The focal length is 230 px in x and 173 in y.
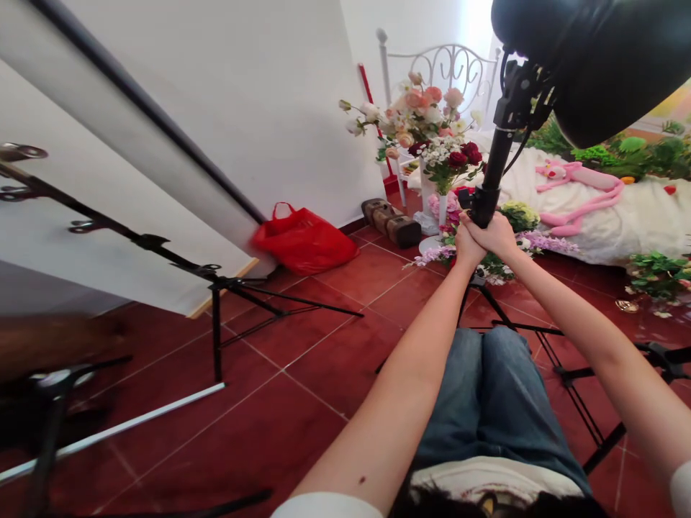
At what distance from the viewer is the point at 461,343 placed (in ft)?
1.723

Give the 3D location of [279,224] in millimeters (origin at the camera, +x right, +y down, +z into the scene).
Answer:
(-307, -240, 1562)

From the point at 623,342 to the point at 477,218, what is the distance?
29.7 centimetres

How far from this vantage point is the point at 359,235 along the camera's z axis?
194.0cm

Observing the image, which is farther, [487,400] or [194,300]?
[194,300]

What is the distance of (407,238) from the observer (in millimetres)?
1559

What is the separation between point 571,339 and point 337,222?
1792 millimetres

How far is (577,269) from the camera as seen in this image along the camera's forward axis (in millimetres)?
1128

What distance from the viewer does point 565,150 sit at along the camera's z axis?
149.4 cm

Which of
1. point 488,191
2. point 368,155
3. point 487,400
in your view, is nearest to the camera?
point 488,191

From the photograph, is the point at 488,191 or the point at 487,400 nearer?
the point at 488,191

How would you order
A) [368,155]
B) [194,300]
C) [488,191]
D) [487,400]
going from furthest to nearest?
1. [368,155]
2. [194,300]
3. [487,400]
4. [488,191]

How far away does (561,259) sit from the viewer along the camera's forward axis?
3.904 ft

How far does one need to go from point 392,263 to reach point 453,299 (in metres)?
1.349

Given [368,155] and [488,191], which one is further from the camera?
[368,155]

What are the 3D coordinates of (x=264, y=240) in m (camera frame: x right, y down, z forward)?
(-0.361, -0.124, 1.527)

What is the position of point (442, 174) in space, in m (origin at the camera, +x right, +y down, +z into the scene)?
(0.367, -0.482, 0.933)

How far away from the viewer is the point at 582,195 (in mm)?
1030

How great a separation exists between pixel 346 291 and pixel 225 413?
0.711 metres

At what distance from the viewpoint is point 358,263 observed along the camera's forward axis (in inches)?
66.91

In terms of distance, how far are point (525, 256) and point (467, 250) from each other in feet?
0.334

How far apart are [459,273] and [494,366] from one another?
0.353m

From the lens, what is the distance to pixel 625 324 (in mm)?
829
